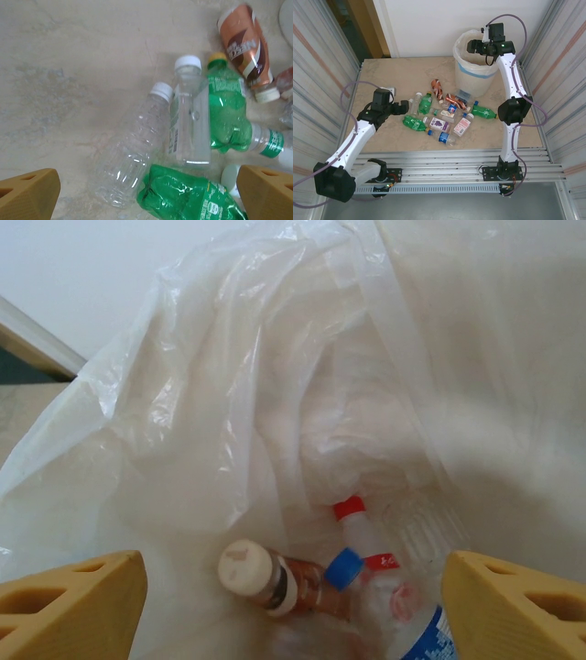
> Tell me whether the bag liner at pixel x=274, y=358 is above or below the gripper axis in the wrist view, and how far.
up 2.8 cm
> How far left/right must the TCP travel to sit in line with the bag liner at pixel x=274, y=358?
left 1.0 cm
